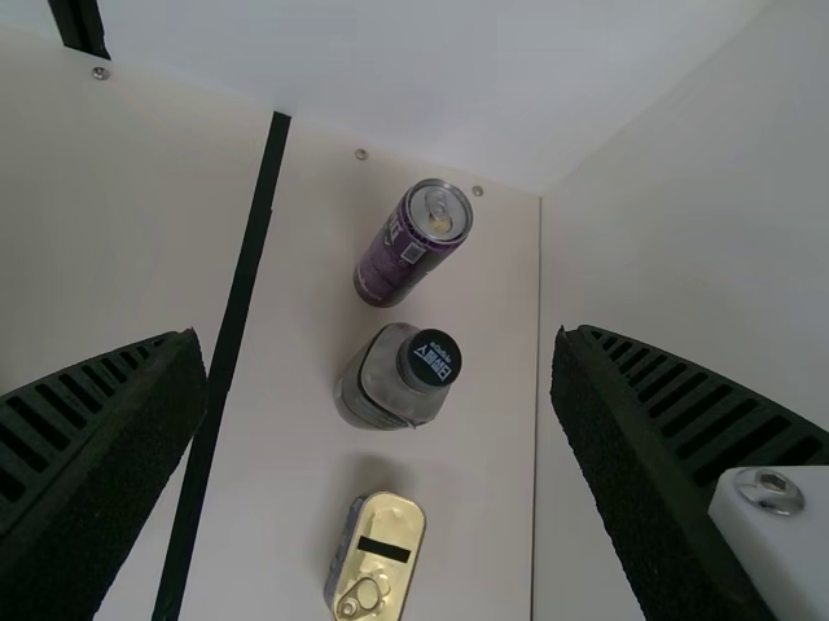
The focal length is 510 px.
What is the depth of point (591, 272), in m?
0.50
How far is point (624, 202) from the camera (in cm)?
47.1
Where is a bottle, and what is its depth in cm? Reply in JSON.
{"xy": [382, 381], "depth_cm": 34.4}
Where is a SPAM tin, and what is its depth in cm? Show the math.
Location: (374, 559)
Edge pixels: (337, 550), (412, 570)
Apparent span = sqrt((412 - 337)^2 + (570 - 550)^2) = 78 px
Real span: about 6.1 cm
Distance = focal length * real span / apparent span = 510 * 6.1 / 78 = 39.9 cm
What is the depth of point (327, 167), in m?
0.53
